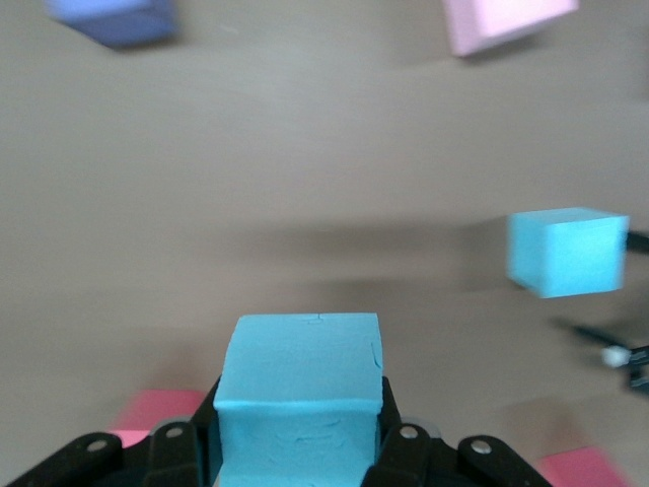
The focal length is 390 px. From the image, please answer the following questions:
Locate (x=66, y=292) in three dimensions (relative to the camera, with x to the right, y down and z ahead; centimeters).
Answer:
(-24.3, 4.2, 36.3)

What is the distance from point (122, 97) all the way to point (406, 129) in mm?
238

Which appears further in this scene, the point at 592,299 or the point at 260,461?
the point at 592,299

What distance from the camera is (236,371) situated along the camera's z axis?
0.142 meters

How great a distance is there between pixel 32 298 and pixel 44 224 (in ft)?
0.242

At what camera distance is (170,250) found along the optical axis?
35.5 cm

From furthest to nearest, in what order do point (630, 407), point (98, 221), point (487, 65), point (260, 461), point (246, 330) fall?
point (630, 407) > point (98, 221) > point (487, 65) > point (246, 330) > point (260, 461)

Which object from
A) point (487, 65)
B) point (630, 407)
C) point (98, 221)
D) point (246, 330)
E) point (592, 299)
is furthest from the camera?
point (630, 407)

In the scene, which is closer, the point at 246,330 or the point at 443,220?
the point at 246,330

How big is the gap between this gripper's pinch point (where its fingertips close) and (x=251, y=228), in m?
0.212

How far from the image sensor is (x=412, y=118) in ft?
1.086

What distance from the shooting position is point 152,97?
32.3cm

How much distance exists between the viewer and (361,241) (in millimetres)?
357

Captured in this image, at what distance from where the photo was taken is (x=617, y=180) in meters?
0.347

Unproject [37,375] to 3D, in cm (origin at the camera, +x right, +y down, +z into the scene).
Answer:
(-28.6, 12.6, 38.3)

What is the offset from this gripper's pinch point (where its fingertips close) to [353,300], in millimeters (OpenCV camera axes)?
(35, -12, 207)

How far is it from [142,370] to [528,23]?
436 millimetres

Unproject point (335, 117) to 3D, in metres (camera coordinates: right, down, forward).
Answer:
(0.006, -0.110, 0.330)

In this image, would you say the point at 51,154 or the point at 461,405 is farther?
the point at 461,405

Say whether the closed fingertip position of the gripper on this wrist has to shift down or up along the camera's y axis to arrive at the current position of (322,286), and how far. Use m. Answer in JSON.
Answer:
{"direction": "up", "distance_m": 0.026}

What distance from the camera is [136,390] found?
39.0 centimetres

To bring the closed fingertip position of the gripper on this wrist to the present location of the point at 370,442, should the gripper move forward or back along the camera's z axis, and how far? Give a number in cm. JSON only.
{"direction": "back", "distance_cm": 3.4}

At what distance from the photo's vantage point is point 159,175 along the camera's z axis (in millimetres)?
338

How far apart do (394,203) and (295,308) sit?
0.134 meters

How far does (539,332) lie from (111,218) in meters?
0.417

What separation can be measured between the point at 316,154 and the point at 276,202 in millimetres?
54

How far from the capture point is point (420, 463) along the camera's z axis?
100 mm
